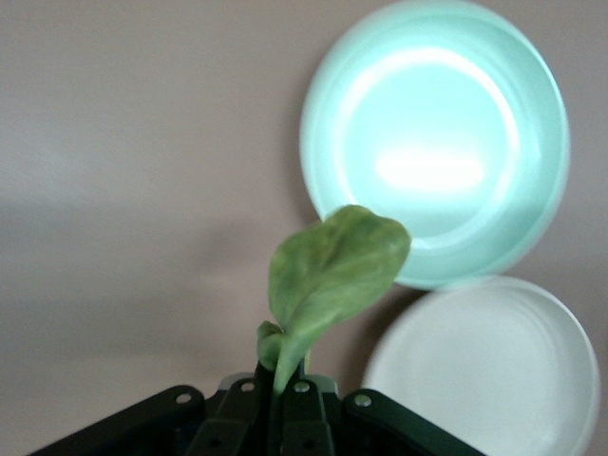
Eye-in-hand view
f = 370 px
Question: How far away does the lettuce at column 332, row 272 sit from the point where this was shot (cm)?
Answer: 15.3cm

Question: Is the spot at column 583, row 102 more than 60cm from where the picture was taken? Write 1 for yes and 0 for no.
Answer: 0

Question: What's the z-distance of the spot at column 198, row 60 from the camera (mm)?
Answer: 256mm

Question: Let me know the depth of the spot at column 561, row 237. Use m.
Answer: 0.307m

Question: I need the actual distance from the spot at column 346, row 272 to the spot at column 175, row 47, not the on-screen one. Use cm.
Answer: 20.6cm

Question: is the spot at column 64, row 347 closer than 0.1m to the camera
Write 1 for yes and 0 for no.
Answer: 0

